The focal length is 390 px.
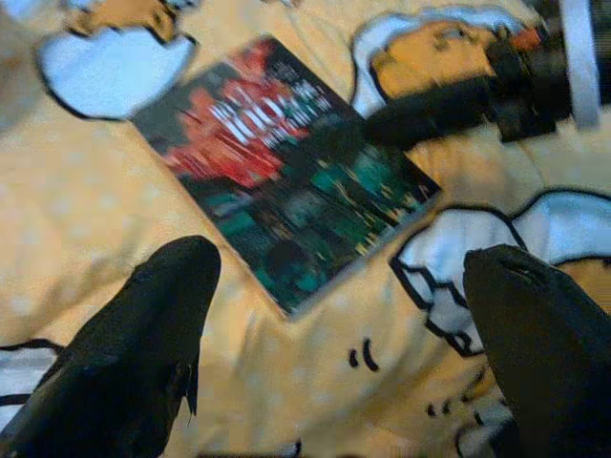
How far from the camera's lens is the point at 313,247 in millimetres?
268

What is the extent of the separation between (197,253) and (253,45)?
0.33 metres

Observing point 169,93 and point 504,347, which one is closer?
point 504,347

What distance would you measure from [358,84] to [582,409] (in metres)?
0.31

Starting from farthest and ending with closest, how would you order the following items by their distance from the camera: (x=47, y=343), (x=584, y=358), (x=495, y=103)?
(x=47, y=343) > (x=495, y=103) > (x=584, y=358)

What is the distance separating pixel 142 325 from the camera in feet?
0.21

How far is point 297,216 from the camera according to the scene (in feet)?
0.91

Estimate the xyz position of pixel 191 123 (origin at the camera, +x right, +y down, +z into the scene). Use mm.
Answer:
(-94, -86, 310)

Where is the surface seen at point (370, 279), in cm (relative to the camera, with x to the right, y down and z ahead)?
(4.2, 3.2, 26.3)

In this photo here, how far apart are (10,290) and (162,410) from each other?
24.1 cm

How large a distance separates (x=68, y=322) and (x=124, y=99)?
188mm

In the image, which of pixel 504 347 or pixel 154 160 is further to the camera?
pixel 154 160

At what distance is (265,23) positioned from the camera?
1.245 feet

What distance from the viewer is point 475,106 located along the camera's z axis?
206 millimetres

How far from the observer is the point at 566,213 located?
0.928 feet

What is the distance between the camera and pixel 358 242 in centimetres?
27.0

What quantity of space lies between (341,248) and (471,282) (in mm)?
171

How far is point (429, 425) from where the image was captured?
0.33 meters

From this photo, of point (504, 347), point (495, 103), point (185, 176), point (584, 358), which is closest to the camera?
point (584, 358)

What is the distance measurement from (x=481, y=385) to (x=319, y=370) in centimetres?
15.7

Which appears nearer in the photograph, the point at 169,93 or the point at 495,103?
the point at 495,103

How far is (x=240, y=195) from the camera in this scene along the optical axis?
0.927 ft

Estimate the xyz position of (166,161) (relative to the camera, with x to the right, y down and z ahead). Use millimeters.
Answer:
(-108, -53, 294)
